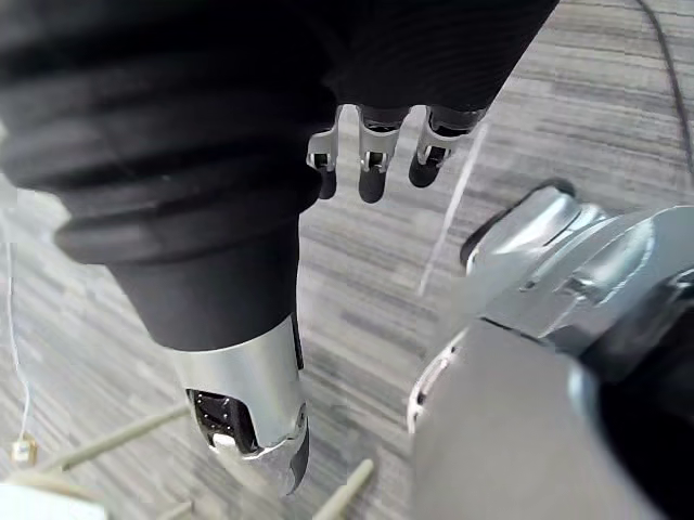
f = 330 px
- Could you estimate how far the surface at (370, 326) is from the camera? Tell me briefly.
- Somewhere near 624 millimetres.
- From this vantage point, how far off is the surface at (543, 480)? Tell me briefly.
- 109 millimetres, roughly.
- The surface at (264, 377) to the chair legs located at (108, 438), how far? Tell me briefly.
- Looks like 586 millimetres.
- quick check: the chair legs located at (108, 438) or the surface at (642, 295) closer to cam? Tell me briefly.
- The surface at (642, 295), it seems.
